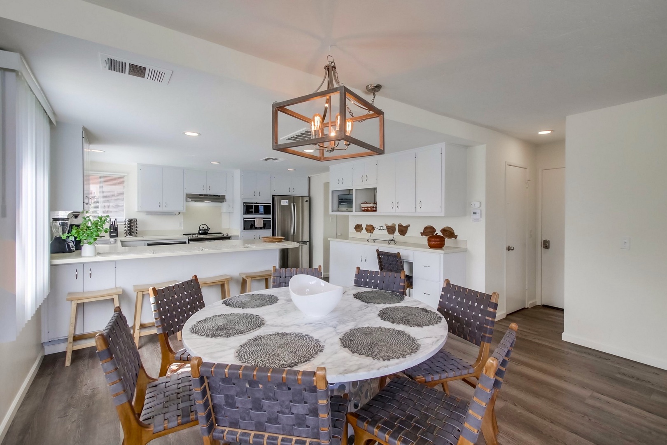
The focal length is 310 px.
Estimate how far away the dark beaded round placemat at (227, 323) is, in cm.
163.5
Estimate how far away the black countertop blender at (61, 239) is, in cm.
327.5
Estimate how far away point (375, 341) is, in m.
1.410
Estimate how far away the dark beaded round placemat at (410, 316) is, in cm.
178.5
